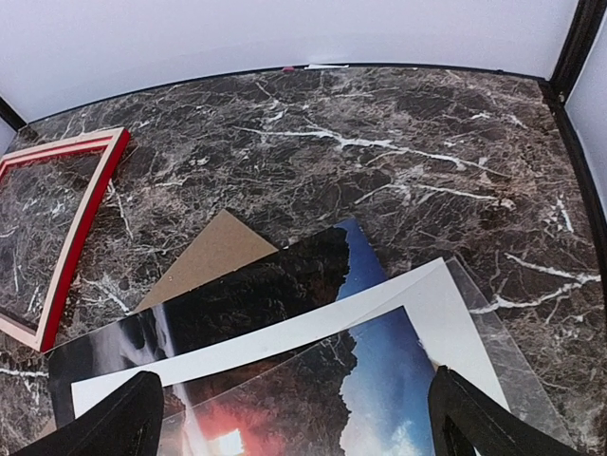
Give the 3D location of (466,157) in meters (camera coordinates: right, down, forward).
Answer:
(0.185, -0.077, 0.312)

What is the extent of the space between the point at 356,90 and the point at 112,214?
0.35m

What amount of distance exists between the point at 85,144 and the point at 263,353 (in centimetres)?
44.6

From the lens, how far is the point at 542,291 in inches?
9.19

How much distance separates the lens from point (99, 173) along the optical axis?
0.39 m

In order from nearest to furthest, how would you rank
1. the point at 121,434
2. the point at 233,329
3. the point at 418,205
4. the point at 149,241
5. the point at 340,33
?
the point at 121,434, the point at 233,329, the point at 418,205, the point at 149,241, the point at 340,33

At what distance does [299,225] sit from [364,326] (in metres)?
0.12

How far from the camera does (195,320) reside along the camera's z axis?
285mm

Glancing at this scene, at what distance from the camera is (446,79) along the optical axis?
1.215 ft

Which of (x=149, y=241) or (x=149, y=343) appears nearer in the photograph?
(x=149, y=343)

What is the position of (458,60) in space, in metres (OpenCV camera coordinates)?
(0.240, -0.247, 0.392)

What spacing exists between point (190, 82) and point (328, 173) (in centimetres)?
30.3

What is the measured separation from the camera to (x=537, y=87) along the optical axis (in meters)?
0.34

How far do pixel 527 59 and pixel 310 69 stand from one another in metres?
0.33

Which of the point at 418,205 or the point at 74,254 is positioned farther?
the point at 74,254

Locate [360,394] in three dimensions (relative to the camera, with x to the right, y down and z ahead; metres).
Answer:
(0.052, 0.130, 0.230)

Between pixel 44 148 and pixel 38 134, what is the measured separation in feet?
0.47

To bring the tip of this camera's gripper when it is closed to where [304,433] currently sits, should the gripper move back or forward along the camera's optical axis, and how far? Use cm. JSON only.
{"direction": "forward", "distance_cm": 13.0}

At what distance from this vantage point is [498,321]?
0.23m

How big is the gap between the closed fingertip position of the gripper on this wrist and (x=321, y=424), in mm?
168

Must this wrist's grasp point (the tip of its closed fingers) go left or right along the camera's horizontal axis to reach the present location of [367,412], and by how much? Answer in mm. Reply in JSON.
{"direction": "right", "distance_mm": 56}

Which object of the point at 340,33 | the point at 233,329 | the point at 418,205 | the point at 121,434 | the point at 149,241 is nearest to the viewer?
the point at 121,434

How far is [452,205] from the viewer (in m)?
0.29

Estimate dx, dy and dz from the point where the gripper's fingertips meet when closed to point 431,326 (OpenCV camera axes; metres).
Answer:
(0.112, 0.028, 0.150)

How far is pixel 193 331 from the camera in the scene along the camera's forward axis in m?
0.28

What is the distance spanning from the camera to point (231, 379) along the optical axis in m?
0.26

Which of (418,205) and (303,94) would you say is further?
(303,94)
